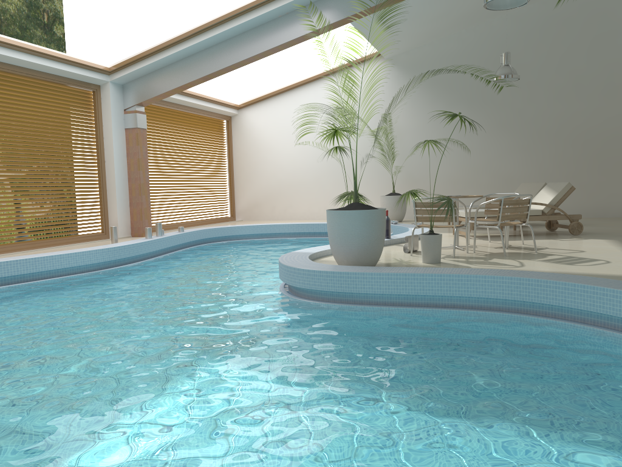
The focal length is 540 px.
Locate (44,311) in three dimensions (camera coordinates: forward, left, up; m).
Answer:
(5.38, 2.67, -0.78)

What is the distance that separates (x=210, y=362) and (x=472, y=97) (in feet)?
37.7

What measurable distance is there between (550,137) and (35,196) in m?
11.1

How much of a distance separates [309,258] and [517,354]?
324cm

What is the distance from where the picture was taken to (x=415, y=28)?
39.7ft

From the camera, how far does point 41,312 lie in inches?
210

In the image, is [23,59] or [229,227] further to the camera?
[229,227]

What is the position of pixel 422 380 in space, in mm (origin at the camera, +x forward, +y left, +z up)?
(3178, -658, -866)

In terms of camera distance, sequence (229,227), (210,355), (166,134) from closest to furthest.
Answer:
(210,355) < (229,227) < (166,134)

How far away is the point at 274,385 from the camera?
3.17 metres

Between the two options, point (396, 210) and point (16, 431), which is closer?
point (16, 431)

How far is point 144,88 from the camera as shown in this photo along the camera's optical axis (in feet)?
34.8

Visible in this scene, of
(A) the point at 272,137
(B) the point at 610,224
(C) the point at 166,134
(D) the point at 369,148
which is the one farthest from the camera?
(A) the point at 272,137

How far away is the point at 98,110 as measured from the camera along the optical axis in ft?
34.3

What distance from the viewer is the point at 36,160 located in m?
9.41

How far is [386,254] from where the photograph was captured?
23.0ft

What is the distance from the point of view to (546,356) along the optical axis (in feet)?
11.6

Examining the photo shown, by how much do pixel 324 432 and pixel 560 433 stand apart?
1076 millimetres

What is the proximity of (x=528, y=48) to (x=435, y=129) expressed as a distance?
2.79 meters

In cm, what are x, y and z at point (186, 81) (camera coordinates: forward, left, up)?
(1028, 237, 290)

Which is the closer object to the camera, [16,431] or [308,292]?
[16,431]

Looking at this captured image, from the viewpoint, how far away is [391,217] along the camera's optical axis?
42.7ft

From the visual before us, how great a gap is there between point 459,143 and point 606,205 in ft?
12.2
